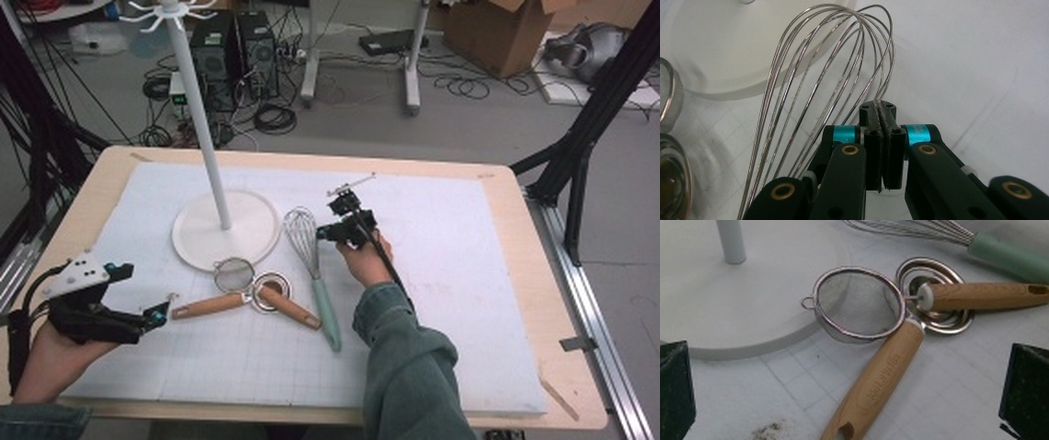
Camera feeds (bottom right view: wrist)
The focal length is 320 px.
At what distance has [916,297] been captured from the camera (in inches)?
10.03

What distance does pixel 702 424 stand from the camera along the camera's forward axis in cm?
18.7

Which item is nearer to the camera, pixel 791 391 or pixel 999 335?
pixel 791 391

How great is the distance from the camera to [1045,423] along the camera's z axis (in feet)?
0.282

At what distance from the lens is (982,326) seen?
0.273 m

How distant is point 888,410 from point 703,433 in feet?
0.380

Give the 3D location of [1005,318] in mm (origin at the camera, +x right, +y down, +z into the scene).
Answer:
(123, -9, 282)

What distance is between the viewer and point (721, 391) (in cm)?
20.4

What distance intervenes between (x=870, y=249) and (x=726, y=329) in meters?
0.171

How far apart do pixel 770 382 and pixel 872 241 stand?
0.195 metres

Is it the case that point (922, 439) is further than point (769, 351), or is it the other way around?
point (769, 351)

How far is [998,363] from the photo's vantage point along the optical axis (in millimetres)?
249

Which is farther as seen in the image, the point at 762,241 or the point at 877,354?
the point at 762,241

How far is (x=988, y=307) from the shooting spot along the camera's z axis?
271 mm

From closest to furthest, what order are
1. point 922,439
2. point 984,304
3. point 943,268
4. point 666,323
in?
point 922,439 < point 666,323 < point 984,304 < point 943,268

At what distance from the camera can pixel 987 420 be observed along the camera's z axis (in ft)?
0.708

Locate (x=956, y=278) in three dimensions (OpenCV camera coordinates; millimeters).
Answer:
(85, -44, 288)

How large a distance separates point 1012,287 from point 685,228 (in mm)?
303

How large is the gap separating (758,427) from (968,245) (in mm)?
256

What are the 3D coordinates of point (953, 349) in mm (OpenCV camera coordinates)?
(73, 15, 252)

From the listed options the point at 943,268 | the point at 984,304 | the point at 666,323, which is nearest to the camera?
the point at 666,323

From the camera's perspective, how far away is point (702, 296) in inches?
9.63

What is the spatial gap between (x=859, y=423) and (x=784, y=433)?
4.7 centimetres
